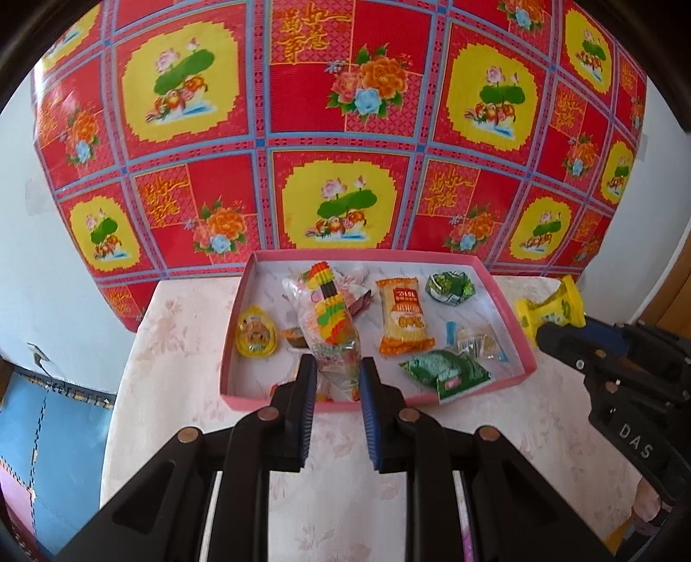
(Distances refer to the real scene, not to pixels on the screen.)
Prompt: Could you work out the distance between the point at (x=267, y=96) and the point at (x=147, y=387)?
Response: 27.3 cm.

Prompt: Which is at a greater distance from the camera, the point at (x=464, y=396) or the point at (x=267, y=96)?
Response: The point at (x=464, y=396).

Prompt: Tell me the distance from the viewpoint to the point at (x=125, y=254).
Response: 25.0 cm.

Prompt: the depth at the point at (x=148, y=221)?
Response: 22.7 cm.

